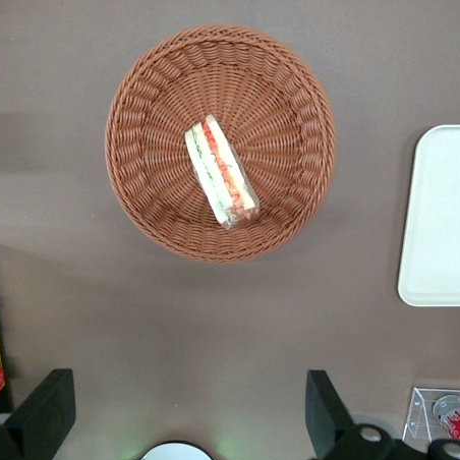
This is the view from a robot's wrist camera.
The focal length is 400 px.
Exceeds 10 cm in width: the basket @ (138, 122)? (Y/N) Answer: Y
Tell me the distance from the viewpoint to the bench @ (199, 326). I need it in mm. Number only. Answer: 640
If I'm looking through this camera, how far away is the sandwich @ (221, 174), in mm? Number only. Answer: 473
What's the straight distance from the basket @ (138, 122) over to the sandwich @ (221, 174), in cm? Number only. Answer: 15.1
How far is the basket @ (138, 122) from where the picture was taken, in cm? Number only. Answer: 53.3
